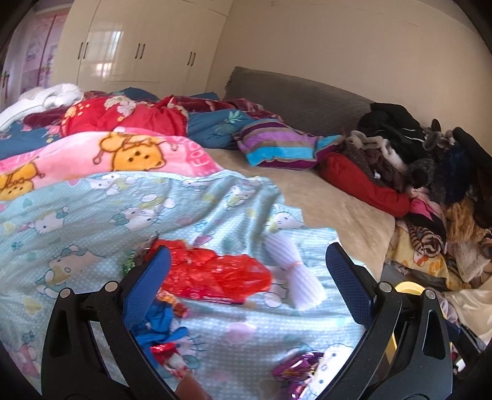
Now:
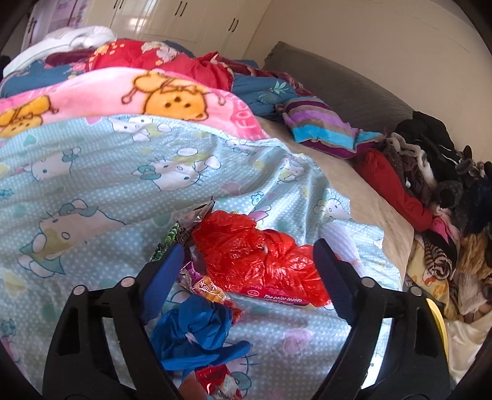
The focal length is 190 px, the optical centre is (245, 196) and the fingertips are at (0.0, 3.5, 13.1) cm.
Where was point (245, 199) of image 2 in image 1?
[190, 228]
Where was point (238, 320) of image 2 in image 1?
[185, 316]
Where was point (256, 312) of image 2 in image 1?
[203, 311]
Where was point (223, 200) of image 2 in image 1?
[173, 231]
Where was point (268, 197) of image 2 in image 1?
[216, 223]
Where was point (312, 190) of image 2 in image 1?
[260, 208]
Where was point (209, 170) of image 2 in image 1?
[166, 210]
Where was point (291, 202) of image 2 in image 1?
[236, 223]
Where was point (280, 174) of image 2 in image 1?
[229, 201]
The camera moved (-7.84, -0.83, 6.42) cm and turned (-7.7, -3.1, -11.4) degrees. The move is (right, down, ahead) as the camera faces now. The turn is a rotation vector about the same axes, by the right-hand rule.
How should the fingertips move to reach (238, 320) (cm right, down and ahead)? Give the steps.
Match in image 1: (185, 316)
Lens distortion: too large to triangulate
Depth ≈ 14.3 cm
Right of the camera ≈ -0.7 cm
Down from the camera ≈ 11.1 cm
Offset = (right, down, depth) − fingertips = (-0.7, 11.1, 14.3) − (0.0, 3.5, 13.1) = (-0.7, 7.6, 1.2) cm
Between the fingers? no
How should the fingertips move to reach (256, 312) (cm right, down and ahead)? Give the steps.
Match in image 1: (203, 311)
Lens distortion: too large to triangulate
Depth ≈ 15.5 cm
Right of the camera ≈ 1.0 cm
Down from the camera ≈ 11.1 cm
Offset = (right, down, depth) − fingertips = (1.0, 11.1, 15.5) − (0.0, 3.5, 13.1) = (1.0, 7.6, 2.4) cm
Between the fingers? no
